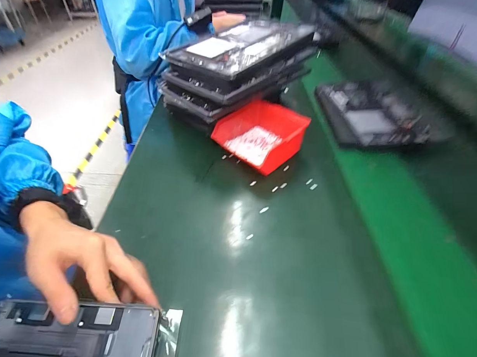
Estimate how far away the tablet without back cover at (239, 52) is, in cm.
46.2
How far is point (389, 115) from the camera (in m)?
0.533
